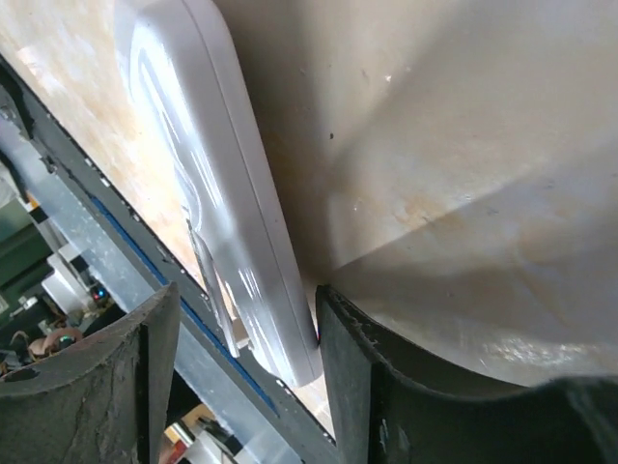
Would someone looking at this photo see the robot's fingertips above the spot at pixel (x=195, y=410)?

Yes

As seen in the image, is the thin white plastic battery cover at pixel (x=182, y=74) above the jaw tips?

Yes

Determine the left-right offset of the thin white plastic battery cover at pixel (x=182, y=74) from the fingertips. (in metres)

Left by 0.011m

